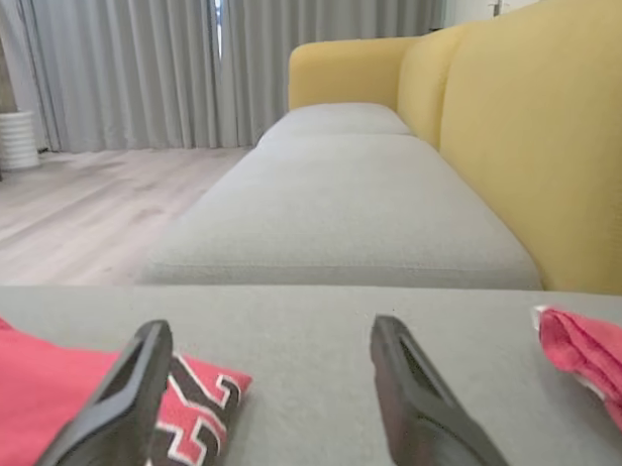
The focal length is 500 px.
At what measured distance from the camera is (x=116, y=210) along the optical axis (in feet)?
7.108

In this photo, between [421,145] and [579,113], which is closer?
[579,113]

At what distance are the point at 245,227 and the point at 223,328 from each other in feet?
1.138

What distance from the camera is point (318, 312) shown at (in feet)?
1.374

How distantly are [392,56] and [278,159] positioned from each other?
175.7 centimetres

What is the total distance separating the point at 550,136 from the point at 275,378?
58.1 cm

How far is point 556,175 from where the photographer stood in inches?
27.07

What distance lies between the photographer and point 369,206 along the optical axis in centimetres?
77.8

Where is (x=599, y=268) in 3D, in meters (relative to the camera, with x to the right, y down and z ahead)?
(0.331, 0.043, 0.599)

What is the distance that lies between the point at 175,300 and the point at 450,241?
0.384 metres

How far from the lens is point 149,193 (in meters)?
2.449

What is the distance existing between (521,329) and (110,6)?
3.900 meters

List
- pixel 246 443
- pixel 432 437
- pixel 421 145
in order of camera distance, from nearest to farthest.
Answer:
pixel 432 437 → pixel 246 443 → pixel 421 145

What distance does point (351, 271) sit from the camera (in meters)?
0.633

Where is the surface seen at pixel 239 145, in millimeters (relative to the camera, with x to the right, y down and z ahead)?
(-536, -645, 3780)

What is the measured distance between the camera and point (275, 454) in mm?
252

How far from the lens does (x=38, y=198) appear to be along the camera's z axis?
2.431 meters

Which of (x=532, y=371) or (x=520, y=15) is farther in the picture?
(x=520, y=15)

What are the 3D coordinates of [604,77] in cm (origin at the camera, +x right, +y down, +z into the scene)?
(32.5, -17.2, 60.3)

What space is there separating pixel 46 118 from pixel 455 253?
3.975 meters

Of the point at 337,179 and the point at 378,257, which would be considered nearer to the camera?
the point at 378,257

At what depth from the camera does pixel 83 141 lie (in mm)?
3841

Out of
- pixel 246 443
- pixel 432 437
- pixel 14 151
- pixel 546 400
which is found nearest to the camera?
pixel 432 437
